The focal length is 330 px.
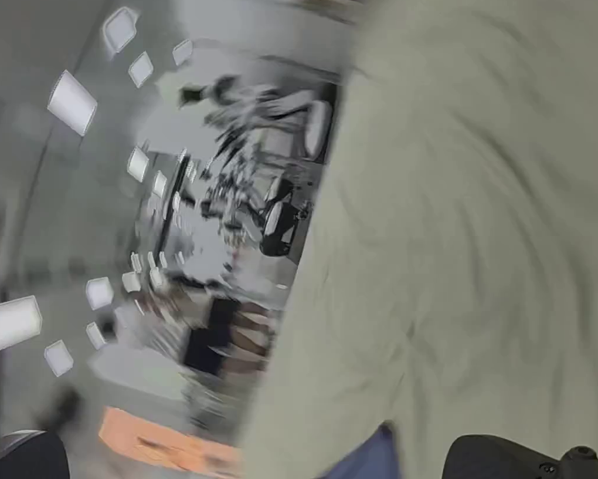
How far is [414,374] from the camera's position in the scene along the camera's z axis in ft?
1.118

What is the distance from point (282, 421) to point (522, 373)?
590 millimetres

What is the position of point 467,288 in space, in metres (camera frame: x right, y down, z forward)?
(0.172, 0.045, 0.310)

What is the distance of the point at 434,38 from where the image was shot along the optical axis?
1.570 feet

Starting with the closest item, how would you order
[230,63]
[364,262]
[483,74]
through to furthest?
[483,74], [364,262], [230,63]

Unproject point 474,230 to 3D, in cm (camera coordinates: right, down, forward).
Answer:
(18.5, -1.3, 32.5)

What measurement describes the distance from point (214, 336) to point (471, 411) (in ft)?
9.598

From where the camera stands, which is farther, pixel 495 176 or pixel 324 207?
pixel 324 207

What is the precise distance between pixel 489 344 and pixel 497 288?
0.050m

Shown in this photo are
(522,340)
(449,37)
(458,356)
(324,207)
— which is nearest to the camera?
(522,340)

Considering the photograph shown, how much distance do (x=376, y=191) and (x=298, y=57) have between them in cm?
339.5

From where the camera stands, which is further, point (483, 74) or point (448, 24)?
point (448, 24)

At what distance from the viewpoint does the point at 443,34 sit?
17.75 inches

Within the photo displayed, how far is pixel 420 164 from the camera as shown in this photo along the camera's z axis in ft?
1.550

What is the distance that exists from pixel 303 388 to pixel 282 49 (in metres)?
3.559

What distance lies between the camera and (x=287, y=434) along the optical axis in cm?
61.4

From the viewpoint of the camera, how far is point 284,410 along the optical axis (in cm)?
69.3

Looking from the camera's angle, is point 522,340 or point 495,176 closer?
point 522,340

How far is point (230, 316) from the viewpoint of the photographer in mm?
3042

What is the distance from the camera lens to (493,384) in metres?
0.236

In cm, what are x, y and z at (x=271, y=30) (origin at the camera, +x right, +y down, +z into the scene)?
(-22.0, -213.2, 299.5)

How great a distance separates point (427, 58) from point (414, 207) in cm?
27.1

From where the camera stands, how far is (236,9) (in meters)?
2.713
